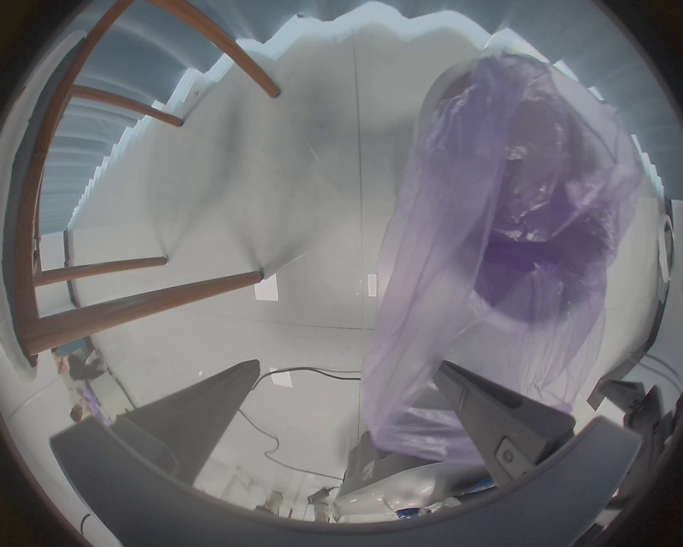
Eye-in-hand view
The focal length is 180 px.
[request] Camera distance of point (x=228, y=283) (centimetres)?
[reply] 30.1 centimetres.
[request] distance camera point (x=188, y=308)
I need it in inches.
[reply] 17.9 inches.
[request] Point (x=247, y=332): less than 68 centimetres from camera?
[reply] Yep.
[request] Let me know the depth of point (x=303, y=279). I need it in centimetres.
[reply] 37.6 centimetres.
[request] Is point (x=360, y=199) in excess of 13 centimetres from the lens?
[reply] Yep.
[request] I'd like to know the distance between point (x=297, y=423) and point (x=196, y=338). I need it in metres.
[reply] 0.424 metres.
